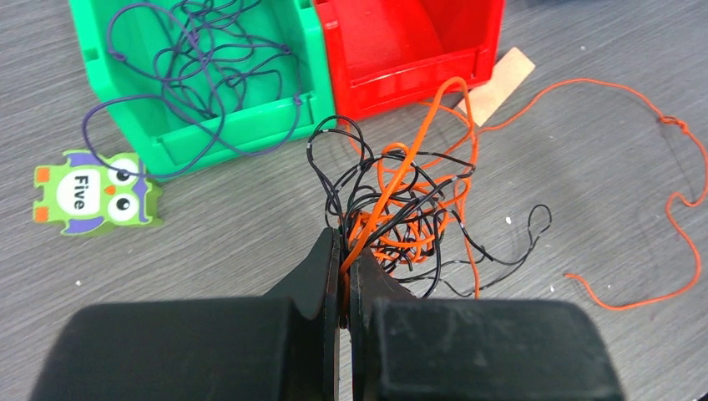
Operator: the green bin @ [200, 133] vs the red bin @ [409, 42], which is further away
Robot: the red bin
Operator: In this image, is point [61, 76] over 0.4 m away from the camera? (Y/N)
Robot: N
